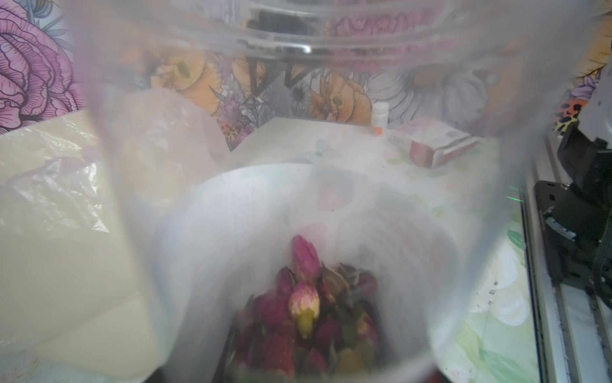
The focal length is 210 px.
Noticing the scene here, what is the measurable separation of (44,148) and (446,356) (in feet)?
1.738

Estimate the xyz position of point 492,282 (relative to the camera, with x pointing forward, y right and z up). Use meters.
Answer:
(0.291, 0.262, -0.123)

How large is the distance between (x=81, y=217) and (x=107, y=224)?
0.013m

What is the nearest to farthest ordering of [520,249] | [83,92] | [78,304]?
[78,304] → [520,249] → [83,92]

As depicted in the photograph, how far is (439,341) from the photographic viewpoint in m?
0.253

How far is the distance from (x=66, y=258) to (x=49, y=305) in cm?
4.0

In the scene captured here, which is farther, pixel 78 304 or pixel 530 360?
pixel 530 360

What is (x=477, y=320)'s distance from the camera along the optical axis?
0.262 metres

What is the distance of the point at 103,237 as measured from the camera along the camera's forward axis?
5.65 inches

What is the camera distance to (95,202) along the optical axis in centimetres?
13.3

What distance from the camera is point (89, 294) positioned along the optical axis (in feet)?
0.524

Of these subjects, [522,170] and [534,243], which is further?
[522,170]

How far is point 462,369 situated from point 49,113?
740mm

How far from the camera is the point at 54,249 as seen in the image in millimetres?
132

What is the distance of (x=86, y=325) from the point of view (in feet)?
0.576

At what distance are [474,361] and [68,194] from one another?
389 millimetres

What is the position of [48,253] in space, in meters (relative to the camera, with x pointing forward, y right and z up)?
(0.132, -0.154, -0.039)

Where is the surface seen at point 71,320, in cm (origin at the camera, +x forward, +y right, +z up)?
(16.2, -17.2, -9.6)

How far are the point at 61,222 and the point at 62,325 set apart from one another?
88 millimetres

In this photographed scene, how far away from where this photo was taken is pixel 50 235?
129mm

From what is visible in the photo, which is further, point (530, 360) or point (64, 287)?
point (530, 360)

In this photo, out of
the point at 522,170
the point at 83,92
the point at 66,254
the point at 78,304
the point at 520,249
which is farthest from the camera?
the point at 83,92

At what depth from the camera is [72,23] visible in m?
0.403
